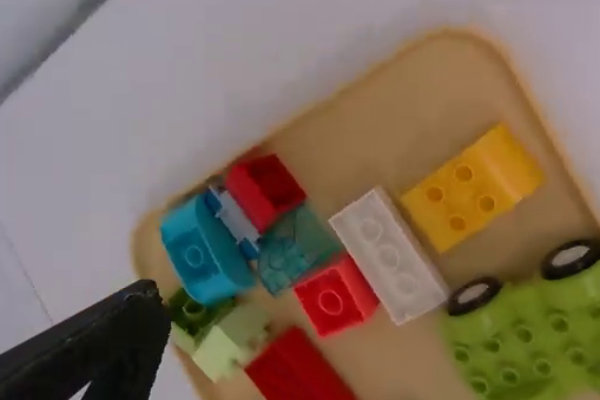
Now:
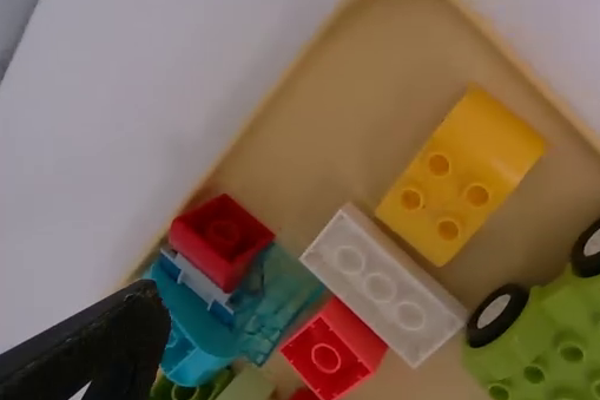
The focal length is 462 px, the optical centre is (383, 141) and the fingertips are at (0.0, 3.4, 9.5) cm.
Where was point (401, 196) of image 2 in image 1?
[428, 190]
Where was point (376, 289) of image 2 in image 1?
[384, 258]
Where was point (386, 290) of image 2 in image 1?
[391, 261]
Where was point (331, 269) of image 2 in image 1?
[352, 235]
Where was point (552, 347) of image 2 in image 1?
[510, 328]
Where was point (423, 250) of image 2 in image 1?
[431, 236]
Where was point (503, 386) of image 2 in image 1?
[466, 350]
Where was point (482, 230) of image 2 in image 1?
[481, 231]
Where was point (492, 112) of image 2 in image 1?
[511, 146]
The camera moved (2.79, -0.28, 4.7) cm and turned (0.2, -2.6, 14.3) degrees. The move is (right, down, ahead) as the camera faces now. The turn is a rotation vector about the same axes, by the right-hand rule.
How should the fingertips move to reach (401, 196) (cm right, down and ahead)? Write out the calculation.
In image 1: (428, 190)
Lens distortion: small
Without the rotation = (428, 190) rotated by (-0.2, 2.6, -14.3) degrees = (460, 177)
Disparity in x = 460 - 401 = 59 px
Pixels from centre = 460 - 383 = 77 px
Depth = (focal length * move right - pixels from centre * move ahead) / disparity = (462 * 2.79 - 77 * 4.7) / 59 = (1288.98 - 361.9) / 59 = 927.08 / 59 = 15.7 cm
Right of the camera = (x - centre x) * depth / focal length = (401 - 383) * 15.7 / 462 = 0.6 cm
Down from the camera = (y - centre y) * depth / focal length = (196 - 141) * 15.7 / 462 = 1.9 cm
From the fingertips = (right, down, depth) - fingertips = (0.6, 1.9, 15.7) - (0.0, 3.4, 9.5) = (0.6, -1.5, 6.2) cm
Between the fingers? no
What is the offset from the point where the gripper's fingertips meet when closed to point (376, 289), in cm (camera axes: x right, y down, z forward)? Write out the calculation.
In image 1: (384, 258)
Lens distortion: small
Without the rotation = (384, 258) rotated by (-0.2, 2.6, -14.3) degrees = (434, 254)
Disparity in x = 434 - 376 = 58 px
Pixels from centre = 434 - 383 = 51 px
Depth = (focal length * move right - pixels from centre * move ahead) / disparity = (462 * 2.79 - 51 * 4.7) / 58 = (1288.98 - 239.7) / 58 = 1049.28 / 58 = 18.1 cm
Right of the camera = (x - centre x) * depth / focal length = (376 - 383) * 18.1 / 462 = -0.3 cm
Down from the camera = (y - centre y) * depth / focal length = (289 - 141) * 18.1 / 462 = 5.8 cm
From the fingertips = (right, down, depth) - fingertips = (-0.3, 5.8, 18.1) - (0.0, 3.4, 9.5) = (-0.3, 2.4, 8.6) cm
Between the fingers? no
